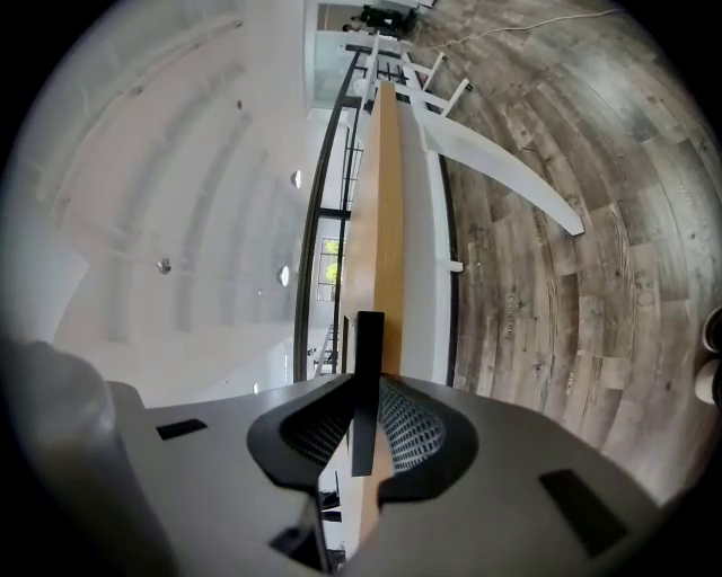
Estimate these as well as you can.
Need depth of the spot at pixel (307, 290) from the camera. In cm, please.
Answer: approximately 100.7cm
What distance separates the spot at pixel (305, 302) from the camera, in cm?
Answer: approximately 99.1cm
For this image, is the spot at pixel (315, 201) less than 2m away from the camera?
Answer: yes
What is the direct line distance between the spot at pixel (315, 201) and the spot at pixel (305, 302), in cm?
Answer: approximately 68.3cm
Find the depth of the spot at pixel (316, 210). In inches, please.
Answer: approximately 41.5in
